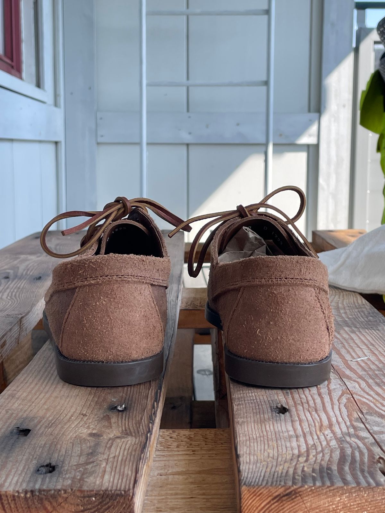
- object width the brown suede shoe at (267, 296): 84 millimeters.
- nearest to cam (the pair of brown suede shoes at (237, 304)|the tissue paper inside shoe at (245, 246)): The pair of brown suede shoes.
